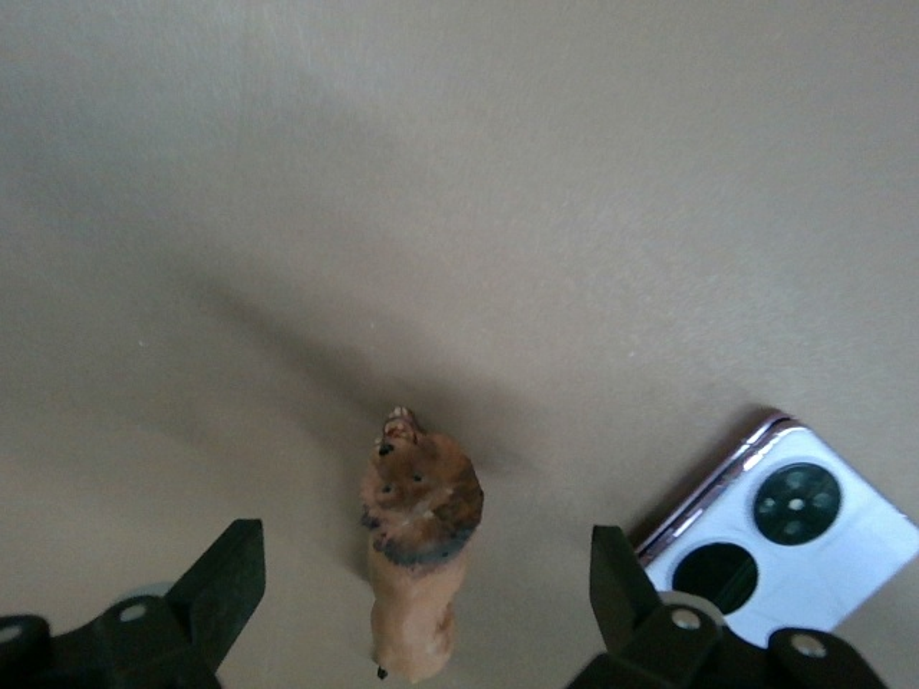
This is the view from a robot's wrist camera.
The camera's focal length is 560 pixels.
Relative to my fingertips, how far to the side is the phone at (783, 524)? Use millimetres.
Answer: 122 millimetres right.
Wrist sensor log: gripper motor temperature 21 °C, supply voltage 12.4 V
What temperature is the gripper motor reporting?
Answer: 21 °C
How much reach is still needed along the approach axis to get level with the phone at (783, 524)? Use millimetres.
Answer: 30 millimetres.
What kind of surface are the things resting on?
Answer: A plain beige-grey surface
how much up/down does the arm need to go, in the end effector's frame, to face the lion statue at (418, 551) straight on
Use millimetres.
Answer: 9 millimetres up.
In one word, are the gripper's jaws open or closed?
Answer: Open
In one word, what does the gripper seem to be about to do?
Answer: Grasping
